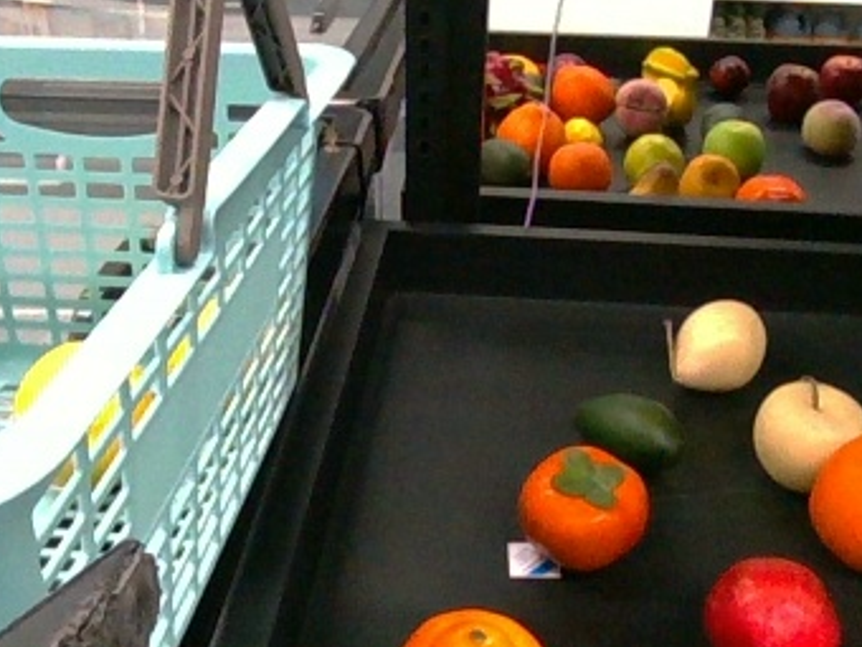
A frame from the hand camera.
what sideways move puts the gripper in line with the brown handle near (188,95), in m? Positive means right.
-0.090
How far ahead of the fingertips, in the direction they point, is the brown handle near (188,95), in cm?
22.1
